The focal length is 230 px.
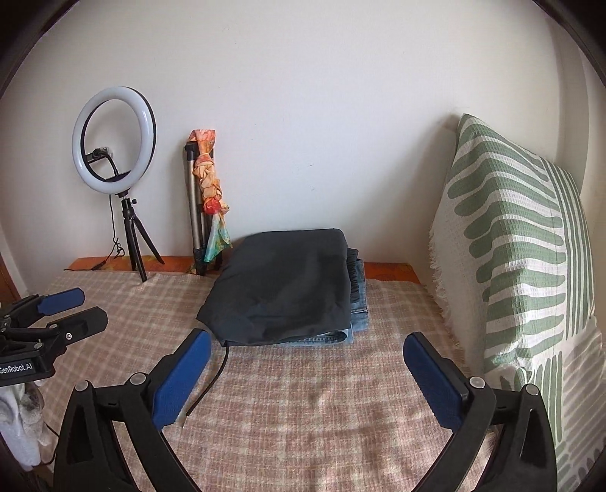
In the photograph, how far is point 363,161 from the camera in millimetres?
454

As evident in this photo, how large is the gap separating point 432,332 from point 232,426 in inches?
14.97

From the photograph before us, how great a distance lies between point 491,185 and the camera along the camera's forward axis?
1.036ft

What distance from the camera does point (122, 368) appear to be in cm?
27.8

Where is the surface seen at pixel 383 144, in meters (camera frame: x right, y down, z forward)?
(0.164, -0.248, 0.431)

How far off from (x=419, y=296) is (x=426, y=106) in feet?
1.405

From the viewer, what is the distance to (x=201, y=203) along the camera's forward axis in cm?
44.2

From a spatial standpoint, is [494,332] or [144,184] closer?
[494,332]

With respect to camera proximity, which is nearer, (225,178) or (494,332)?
(494,332)

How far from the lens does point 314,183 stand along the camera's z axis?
19.07 inches

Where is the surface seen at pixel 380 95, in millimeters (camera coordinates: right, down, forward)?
(154, -339, 370)

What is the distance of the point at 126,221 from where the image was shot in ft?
1.408

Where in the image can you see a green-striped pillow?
(519,242)

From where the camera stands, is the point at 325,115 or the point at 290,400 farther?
the point at 325,115

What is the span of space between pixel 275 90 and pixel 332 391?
0.540m

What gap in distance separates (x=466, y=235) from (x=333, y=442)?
16.72 inches

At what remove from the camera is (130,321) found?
0.368 m

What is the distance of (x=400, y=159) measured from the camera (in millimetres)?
447
